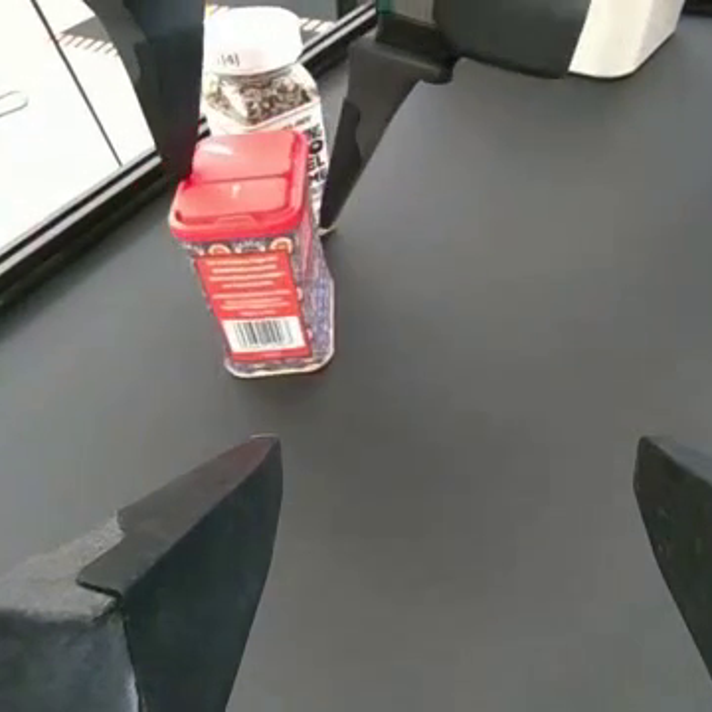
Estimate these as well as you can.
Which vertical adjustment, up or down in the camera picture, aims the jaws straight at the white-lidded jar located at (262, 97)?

Up

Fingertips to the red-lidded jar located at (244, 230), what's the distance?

145 mm

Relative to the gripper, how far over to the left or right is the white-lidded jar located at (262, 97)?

Left by 69 mm

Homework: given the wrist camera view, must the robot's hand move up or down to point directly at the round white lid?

Up

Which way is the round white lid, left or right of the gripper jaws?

Left

